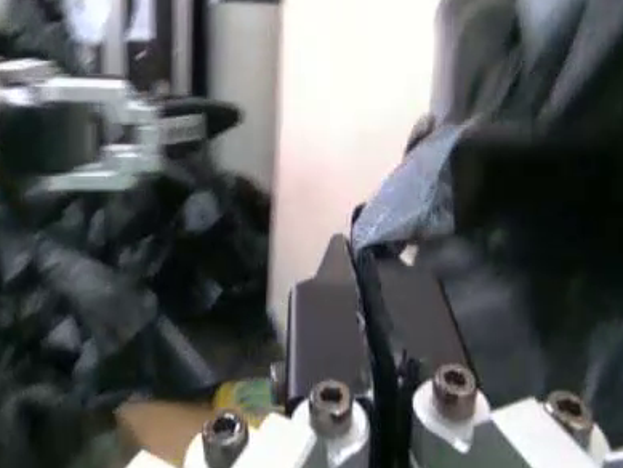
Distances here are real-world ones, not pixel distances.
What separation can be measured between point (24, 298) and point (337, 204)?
1.517 ft

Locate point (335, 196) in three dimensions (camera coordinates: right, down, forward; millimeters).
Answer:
(32, -40, 741)

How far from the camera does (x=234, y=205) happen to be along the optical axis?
2.842ft

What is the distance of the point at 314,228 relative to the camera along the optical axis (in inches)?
30.65

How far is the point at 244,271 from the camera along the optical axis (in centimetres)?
87.5

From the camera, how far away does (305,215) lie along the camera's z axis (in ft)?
2.60

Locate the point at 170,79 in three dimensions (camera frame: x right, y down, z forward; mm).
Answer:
(-309, -253, 1130)

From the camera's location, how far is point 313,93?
0.75 m

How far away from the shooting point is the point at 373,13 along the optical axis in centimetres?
66.0

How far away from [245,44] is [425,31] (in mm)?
586

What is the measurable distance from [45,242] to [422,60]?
597 millimetres

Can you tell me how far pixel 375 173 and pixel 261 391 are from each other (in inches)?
10.85

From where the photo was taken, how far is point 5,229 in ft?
2.51

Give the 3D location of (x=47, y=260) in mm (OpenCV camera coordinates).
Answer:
(-402, 30, 772)

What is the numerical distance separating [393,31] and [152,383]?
48.2 centimetres

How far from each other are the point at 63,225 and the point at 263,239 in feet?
1.13

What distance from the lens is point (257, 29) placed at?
1095 mm

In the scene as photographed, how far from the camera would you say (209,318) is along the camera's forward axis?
0.81 metres
